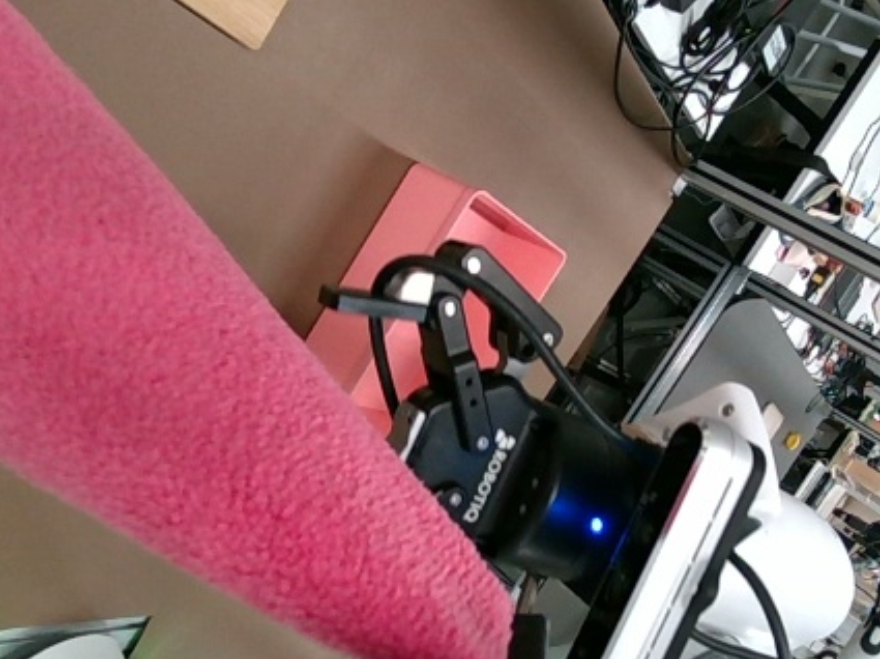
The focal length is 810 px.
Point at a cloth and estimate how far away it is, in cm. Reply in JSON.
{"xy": [77, 326], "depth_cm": 13.0}
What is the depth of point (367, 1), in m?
0.733
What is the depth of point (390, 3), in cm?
75.2
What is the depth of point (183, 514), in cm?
13.0
